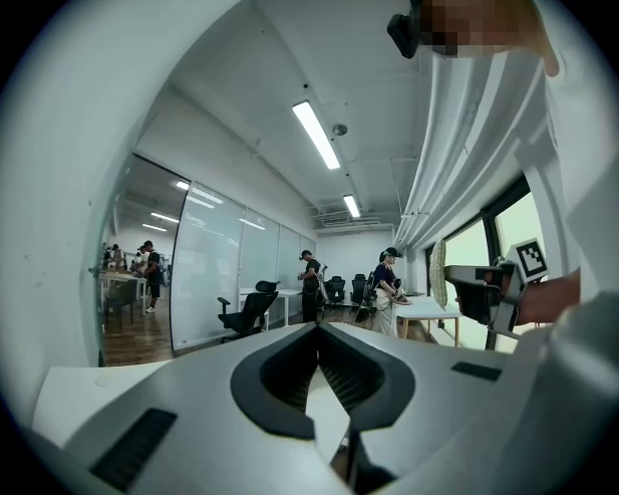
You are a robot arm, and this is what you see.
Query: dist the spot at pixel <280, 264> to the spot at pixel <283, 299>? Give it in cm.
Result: Around 86 cm, point to point.
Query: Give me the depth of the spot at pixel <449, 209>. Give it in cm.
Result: Maybe 153 cm.
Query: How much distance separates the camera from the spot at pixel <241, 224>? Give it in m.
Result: It's about 2.71 m away.
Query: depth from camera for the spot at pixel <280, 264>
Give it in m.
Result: The camera is 3.68 m from the spot at pixel <280, 264>.
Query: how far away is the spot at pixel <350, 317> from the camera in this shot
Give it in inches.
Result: Close to 144 in.
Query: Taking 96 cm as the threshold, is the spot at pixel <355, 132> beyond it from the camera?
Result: yes
